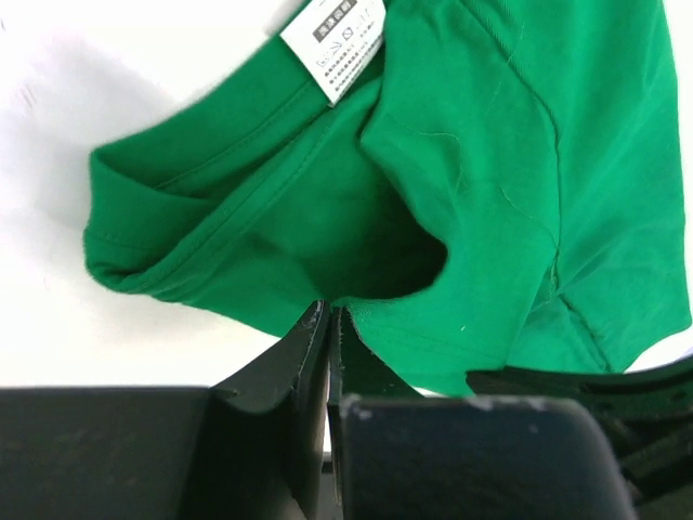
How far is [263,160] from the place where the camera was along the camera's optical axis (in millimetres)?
147

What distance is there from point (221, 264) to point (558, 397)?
19.4cm

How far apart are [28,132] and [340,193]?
0.10m

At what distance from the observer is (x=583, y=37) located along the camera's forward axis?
0.18 m

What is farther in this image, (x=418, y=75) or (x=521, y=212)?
(x=521, y=212)

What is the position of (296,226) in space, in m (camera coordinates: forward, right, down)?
(0.170, -0.019, -0.015)

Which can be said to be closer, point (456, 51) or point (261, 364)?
point (261, 364)

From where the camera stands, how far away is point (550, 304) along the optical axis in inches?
12.27

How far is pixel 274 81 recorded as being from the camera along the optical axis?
13.4cm

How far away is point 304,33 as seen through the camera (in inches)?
5.02

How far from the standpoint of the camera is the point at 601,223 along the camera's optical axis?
0.29 metres

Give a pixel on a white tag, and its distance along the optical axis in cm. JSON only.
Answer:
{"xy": [334, 39], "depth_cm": 13.3}

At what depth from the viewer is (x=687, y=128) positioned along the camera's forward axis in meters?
0.27

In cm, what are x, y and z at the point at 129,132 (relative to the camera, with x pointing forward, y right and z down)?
(12.3, -6.2, -3.8)

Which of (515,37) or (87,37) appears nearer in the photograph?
(87,37)

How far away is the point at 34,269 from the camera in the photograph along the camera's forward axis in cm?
13.3

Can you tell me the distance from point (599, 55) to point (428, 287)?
135 millimetres

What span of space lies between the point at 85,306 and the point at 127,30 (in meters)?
0.09
